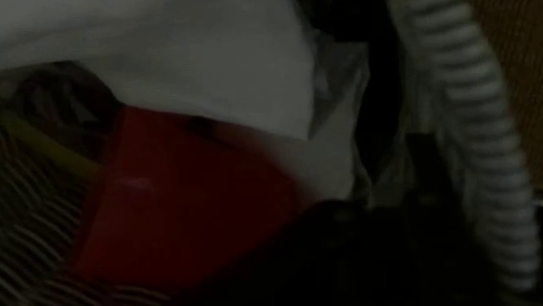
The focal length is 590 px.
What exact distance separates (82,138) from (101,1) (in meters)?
0.121

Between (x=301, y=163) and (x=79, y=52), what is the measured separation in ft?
0.330

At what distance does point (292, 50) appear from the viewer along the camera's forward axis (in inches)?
8.72

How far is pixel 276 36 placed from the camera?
219 mm

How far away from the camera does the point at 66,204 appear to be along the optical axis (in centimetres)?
32.5

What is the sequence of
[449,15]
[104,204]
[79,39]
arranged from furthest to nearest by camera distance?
[104,204]
[79,39]
[449,15]

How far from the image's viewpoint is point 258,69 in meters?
0.227

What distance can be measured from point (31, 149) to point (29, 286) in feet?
0.228

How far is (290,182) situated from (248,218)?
0.081 feet

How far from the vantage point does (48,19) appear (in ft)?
0.676

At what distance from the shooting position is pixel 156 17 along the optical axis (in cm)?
21.1

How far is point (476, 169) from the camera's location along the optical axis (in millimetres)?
103

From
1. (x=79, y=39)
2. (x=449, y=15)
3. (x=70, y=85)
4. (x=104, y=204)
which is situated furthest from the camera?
(x=70, y=85)

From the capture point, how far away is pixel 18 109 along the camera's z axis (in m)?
0.311

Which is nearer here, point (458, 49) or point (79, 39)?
point (458, 49)

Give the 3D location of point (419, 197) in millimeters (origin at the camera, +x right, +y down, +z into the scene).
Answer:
(32, 10, 126)

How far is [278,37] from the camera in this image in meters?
0.219

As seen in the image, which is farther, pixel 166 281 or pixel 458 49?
pixel 166 281

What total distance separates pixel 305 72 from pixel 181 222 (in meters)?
0.087

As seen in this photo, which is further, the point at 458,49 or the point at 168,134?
the point at 168,134

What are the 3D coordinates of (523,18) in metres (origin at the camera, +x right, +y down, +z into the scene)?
(0.147, -0.079, 0.331)

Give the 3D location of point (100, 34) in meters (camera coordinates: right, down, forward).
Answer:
(-0.060, -0.043, 0.218)
